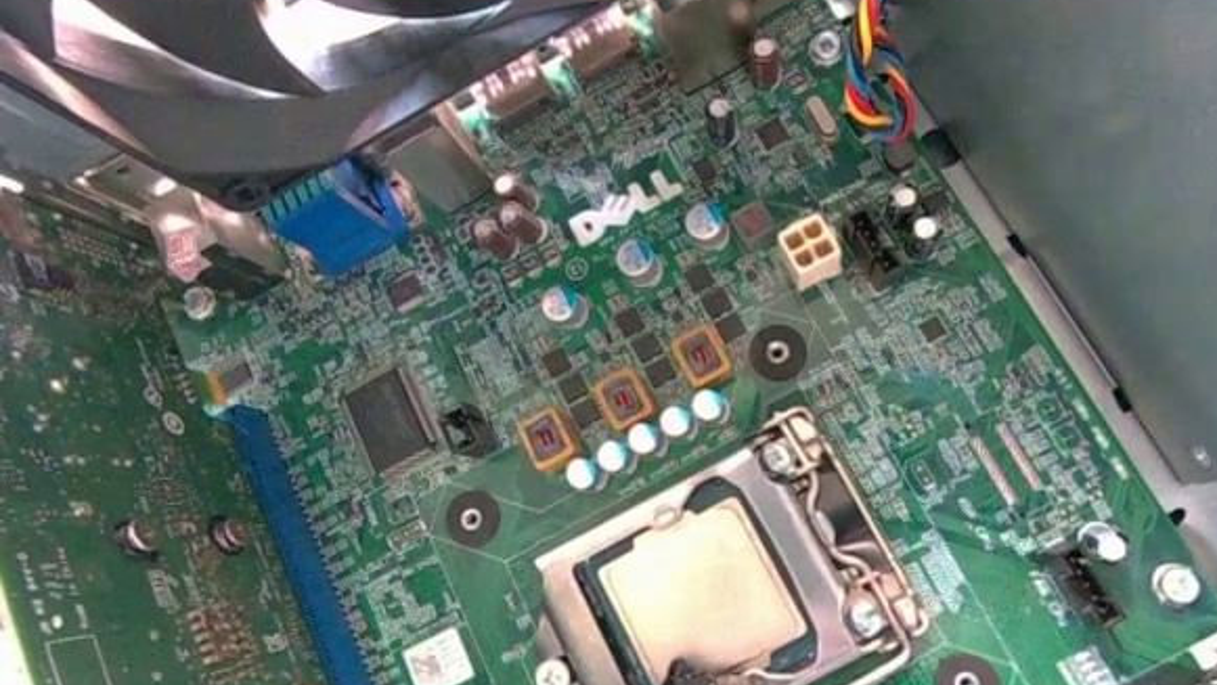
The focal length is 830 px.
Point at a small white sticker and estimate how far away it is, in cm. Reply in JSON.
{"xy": [436, 663], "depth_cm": 17.6}
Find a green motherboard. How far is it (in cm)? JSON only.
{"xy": [903, 497], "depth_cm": 16.8}
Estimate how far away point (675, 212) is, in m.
0.188
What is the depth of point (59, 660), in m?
0.116
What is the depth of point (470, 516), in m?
0.181
